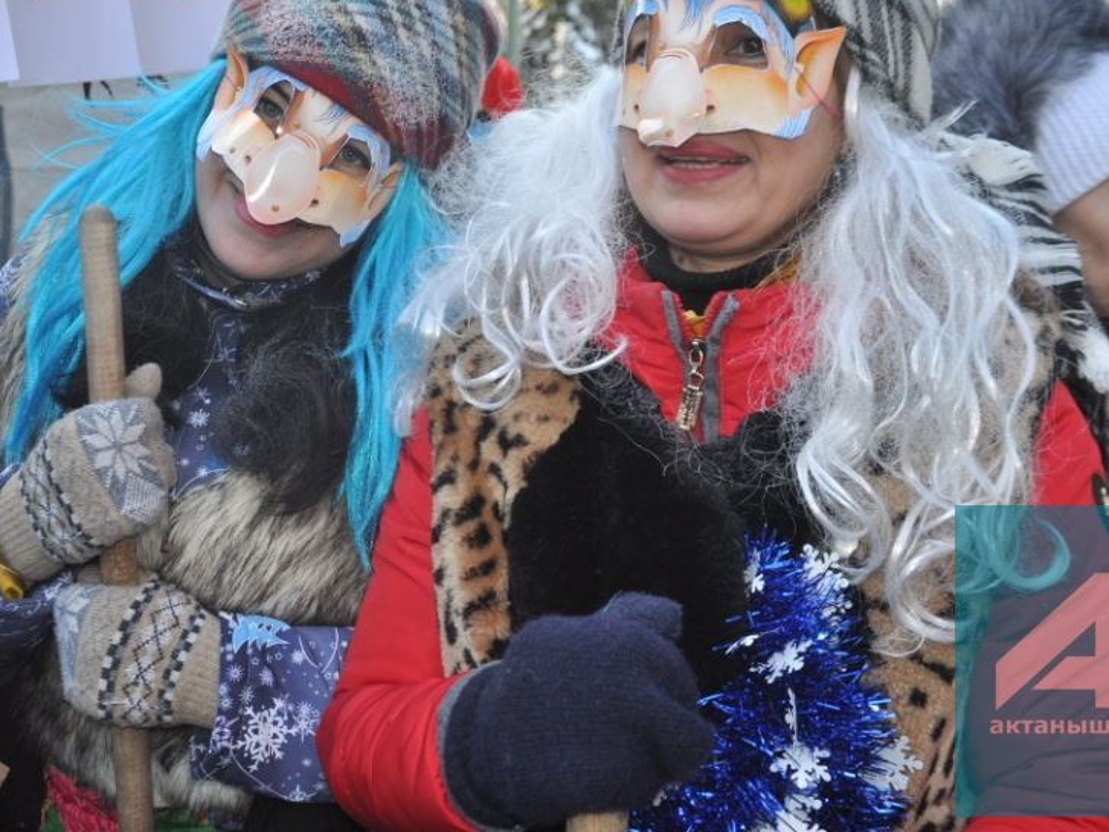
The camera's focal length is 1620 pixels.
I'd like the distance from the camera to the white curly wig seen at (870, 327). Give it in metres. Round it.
Around 0.99 meters.

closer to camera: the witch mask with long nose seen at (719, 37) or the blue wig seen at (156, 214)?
I'd say the witch mask with long nose.

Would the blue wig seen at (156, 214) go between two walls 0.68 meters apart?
yes

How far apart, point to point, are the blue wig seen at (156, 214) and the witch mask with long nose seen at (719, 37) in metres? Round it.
I'd say 0.45 meters.

